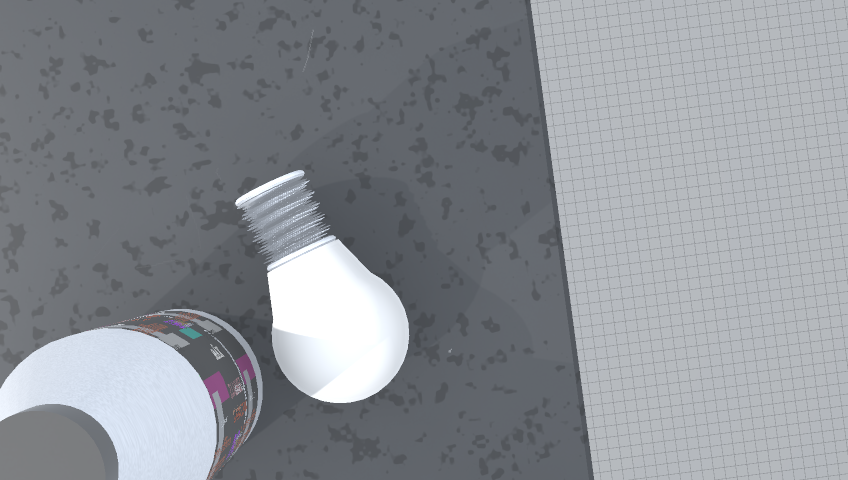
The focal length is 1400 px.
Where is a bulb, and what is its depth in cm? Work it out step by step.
Pixel: (323, 300)
Endpoints: (265, 184), (370, 395)
Size in pixels = √((370 - 265)² + (395 - 184)²) = 236 px
True size ≈ 7.6 cm
Depth = focal length × true size / size in pixels = 1400 × 7.6 / 236 = 45.1 cm
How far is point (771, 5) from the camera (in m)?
1.268
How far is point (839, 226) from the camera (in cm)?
126.7
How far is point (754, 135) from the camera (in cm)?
126.7
